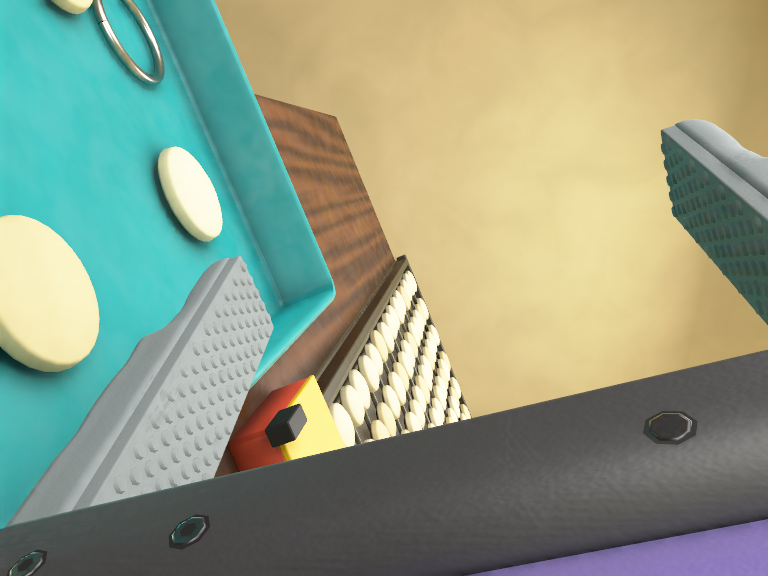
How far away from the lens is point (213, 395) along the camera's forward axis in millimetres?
152

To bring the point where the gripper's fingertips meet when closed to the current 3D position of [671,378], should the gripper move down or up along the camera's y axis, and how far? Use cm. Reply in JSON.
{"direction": "down", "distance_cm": 2.3}

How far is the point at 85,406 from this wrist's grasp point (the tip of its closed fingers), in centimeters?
38.0

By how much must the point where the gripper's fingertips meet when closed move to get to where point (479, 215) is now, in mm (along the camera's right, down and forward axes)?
(390, -296, 2800)

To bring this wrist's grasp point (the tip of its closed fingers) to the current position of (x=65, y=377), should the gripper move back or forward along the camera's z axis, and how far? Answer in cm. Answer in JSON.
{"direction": "forward", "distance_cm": 28.5}

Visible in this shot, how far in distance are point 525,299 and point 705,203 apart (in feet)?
9.623

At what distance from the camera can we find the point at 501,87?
2876 mm

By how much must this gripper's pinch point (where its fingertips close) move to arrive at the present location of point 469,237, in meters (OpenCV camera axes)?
(0.350, -0.203, 2.822)

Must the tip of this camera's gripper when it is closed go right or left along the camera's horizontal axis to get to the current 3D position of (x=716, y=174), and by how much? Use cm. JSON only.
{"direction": "right", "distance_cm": 4.7}

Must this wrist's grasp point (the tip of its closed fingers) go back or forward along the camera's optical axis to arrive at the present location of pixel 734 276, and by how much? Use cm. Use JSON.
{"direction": "back", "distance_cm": 4.4}

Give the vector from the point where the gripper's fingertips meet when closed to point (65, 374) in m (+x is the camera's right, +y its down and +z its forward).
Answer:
(-0.232, 0.072, 0.286)

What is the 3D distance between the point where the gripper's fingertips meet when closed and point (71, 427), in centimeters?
36.7

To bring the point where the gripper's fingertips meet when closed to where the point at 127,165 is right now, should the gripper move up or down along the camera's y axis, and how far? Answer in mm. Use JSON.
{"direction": "up", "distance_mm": 103}

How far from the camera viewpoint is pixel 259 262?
2.990 ft

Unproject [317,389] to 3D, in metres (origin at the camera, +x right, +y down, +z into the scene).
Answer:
(-0.077, 0.117, 0.807)

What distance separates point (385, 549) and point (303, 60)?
307.0 centimetres

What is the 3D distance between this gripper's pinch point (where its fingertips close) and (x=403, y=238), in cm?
286.6

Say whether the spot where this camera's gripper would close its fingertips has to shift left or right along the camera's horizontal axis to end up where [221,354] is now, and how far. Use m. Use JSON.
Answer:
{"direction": "left", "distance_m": 0.055}

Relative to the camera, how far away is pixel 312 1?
2903mm
